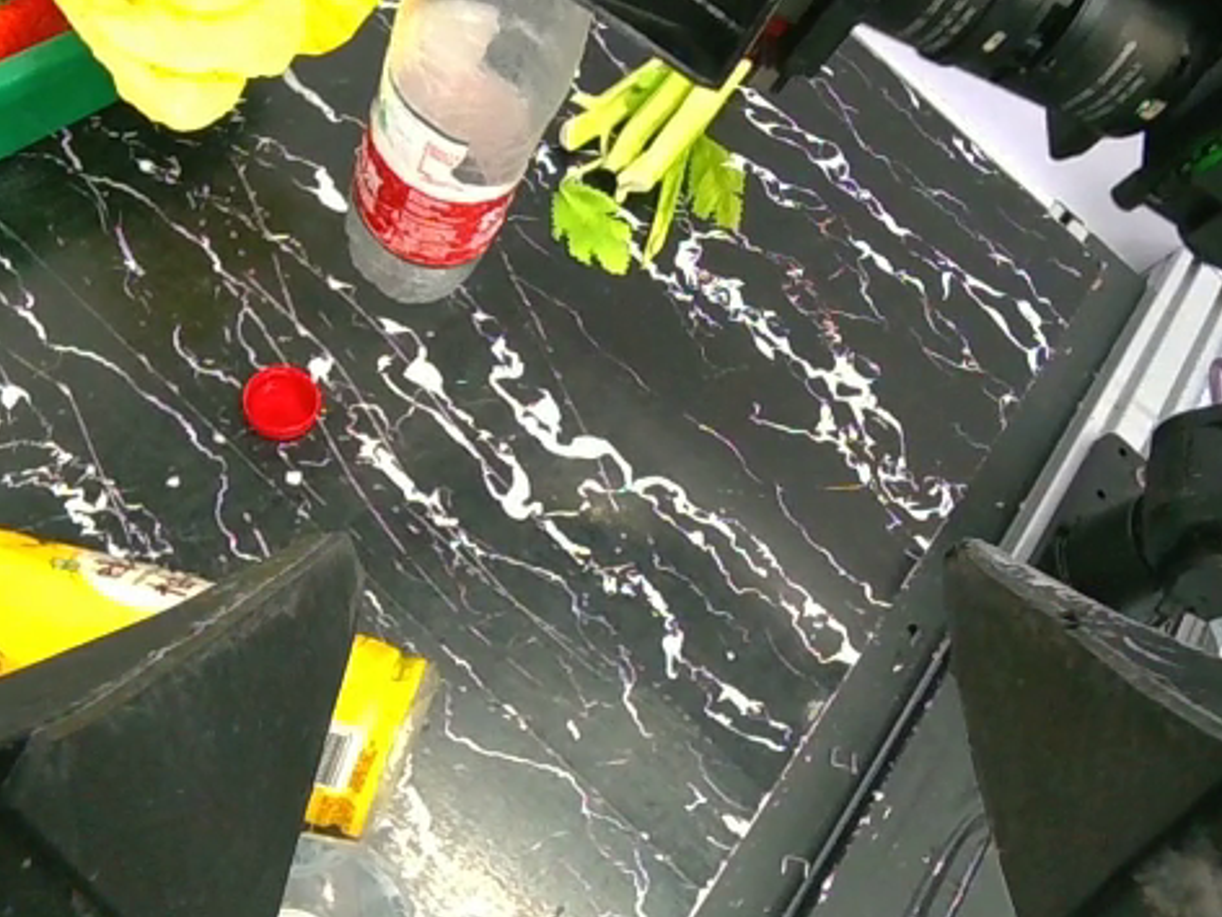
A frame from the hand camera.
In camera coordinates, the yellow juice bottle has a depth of 34.2 cm.
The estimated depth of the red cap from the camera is 45.2 cm.
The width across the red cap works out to 3.4 cm.
